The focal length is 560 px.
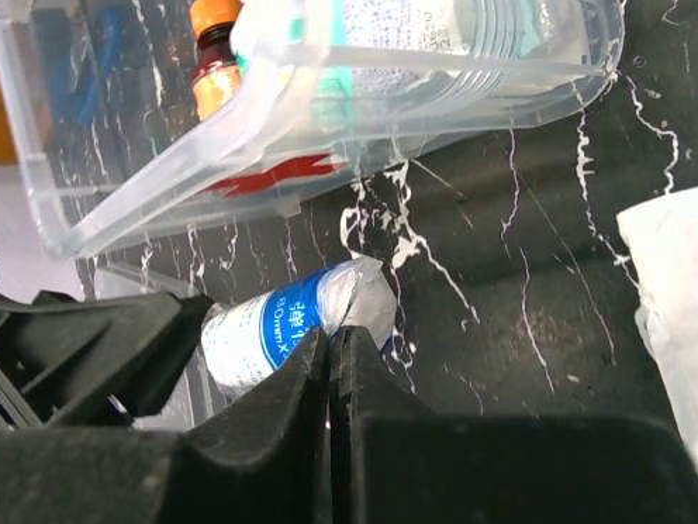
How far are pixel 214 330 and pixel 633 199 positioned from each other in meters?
0.148

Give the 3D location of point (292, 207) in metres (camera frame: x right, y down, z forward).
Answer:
(-0.031, -0.029, 0.301)

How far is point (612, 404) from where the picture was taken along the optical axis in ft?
0.598

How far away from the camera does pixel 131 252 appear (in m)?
0.537

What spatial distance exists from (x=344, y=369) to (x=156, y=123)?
0.218m

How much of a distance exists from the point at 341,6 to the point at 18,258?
669mm

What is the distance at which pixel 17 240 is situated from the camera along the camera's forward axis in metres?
0.708

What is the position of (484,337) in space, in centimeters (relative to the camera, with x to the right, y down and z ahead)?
(5.4, 3.0, 22.0)

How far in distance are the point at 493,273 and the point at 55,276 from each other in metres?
0.676

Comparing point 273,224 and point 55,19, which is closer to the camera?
point 55,19

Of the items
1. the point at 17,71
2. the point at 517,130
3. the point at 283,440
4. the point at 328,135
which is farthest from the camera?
the point at 17,71

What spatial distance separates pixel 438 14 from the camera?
0.150 metres

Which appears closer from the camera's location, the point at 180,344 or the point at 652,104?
the point at 652,104

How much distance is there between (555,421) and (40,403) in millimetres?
270

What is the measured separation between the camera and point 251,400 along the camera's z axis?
0.092m

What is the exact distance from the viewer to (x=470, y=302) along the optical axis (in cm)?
22.2

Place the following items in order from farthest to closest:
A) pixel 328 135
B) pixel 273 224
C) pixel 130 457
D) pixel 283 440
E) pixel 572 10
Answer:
pixel 273 224, pixel 572 10, pixel 328 135, pixel 283 440, pixel 130 457

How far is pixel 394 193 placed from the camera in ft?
0.803

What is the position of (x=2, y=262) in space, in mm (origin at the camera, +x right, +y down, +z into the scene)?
(-431, 1, 694)

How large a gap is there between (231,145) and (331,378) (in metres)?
0.055

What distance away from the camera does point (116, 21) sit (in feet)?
0.892

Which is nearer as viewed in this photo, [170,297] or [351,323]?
[351,323]

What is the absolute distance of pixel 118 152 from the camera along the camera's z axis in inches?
10.53
